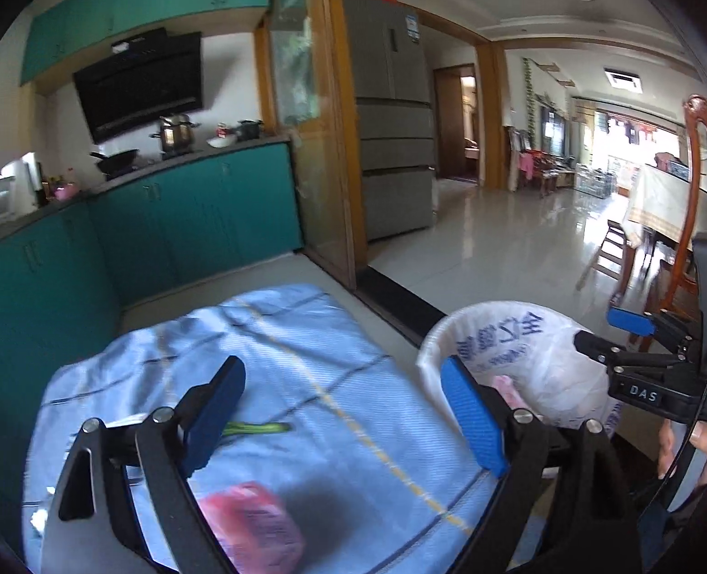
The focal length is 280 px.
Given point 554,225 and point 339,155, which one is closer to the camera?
point 339,155

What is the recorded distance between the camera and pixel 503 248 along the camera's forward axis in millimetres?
1784

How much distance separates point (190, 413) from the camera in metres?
0.069

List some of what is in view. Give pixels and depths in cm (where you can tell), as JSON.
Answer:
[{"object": "green vegetable stalk", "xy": [258, 428], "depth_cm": 21.0}, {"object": "pink plastic bag", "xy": [253, 524]}, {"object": "light blue checked cloth", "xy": [307, 337], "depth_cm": 31.8}, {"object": "white printed bag", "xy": [489, 337], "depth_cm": 37.8}]

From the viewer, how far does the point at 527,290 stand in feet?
4.304

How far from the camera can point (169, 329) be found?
333 millimetres

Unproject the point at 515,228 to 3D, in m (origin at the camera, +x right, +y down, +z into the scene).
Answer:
(1.438, -0.510, 2.143)

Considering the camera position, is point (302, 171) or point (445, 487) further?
point (302, 171)

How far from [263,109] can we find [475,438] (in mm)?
2217

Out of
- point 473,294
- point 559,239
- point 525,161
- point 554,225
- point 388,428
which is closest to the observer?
point 388,428

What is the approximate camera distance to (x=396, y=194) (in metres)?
1.829

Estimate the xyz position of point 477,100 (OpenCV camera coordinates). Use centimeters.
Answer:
(190.4, -278.6, 321.3)

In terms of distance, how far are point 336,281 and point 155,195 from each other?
113.4cm

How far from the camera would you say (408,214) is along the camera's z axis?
195.9 centimetres

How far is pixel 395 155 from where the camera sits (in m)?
1.699

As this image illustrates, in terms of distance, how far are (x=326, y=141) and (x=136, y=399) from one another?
48.76 inches

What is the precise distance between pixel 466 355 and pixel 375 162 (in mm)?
1561

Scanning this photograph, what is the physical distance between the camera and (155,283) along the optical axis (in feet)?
4.462
